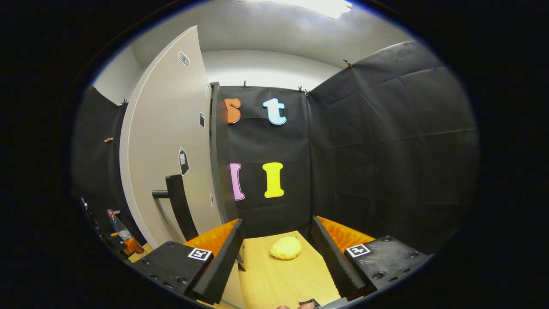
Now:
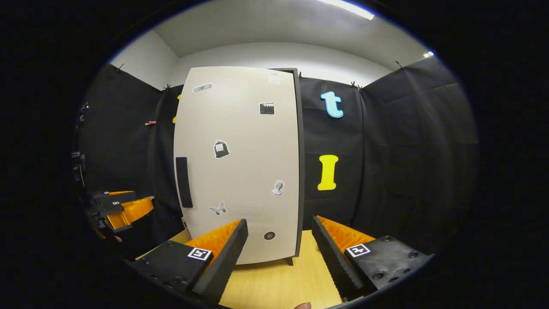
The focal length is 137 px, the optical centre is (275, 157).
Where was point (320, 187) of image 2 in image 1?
[267, 195]
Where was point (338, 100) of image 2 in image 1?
[281, 107]
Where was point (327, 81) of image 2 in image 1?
[272, 88]
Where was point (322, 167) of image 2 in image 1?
[266, 175]
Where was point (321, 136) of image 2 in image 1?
[263, 144]
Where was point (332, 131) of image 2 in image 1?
[275, 138]
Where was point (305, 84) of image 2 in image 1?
[249, 93]
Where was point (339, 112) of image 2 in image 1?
[282, 119]
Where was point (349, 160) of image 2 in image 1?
[295, 166]
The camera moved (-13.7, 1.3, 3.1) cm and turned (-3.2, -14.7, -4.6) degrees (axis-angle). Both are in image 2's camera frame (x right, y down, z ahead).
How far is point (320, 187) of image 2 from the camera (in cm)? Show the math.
Match in image 1: (267, 195)
Lens distortion: too large to triangulate
Depth by eye: about 82.3 cm
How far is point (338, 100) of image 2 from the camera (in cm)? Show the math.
Match in image 1: (281, 107)
Lens distortion: too large to triangulate
Depth by eye: about 83.1 cm
